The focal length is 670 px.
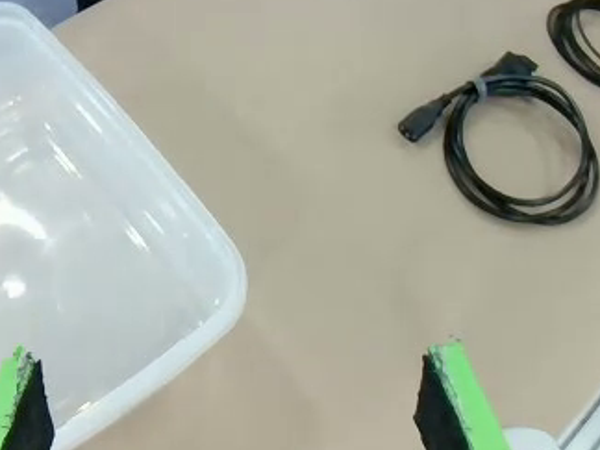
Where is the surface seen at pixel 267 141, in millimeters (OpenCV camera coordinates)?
(-28, -74, 593)

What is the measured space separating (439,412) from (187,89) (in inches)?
20.39

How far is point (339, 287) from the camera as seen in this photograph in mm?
536

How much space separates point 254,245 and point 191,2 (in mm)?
282

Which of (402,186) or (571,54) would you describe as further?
(571,54)

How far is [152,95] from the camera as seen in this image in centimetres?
60.0

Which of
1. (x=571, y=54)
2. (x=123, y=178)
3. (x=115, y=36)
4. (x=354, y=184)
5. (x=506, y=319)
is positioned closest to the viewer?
(x=123, y=178)

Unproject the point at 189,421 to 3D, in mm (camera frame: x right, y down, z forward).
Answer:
(-78, 143, 471)

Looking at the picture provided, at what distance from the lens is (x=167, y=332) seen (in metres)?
0.491

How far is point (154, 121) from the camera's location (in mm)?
587

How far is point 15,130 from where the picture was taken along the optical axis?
0.554 m

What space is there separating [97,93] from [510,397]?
0.394m

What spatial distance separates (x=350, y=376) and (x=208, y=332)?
15.7 centimetres

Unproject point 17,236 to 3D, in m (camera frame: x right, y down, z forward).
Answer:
(-0.227, 0.010, 0.510)

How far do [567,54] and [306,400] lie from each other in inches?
18.77

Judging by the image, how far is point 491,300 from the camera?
54.9 cm

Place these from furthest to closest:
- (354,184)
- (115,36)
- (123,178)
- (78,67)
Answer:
(115,36), (354,184), (123,178), (78,67)

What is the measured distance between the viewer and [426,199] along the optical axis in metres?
0.587

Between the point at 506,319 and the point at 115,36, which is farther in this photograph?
the point at 115,36

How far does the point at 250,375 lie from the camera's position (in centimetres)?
49.4

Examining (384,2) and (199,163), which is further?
(384,2)

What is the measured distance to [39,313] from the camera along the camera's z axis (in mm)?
483

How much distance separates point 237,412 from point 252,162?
0.217 metres
